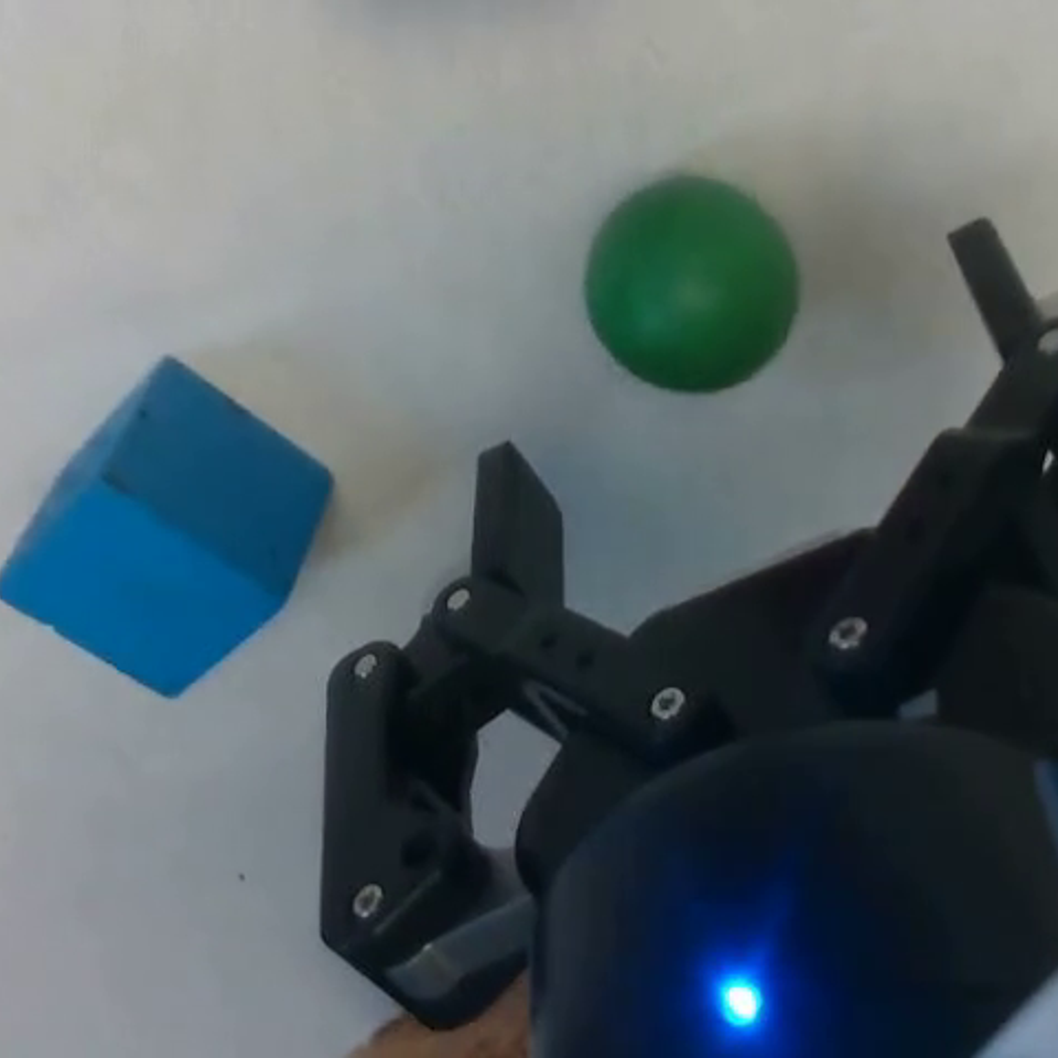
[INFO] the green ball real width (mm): 42
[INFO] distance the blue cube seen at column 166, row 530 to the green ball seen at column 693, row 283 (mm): 126
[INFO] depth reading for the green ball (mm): 252
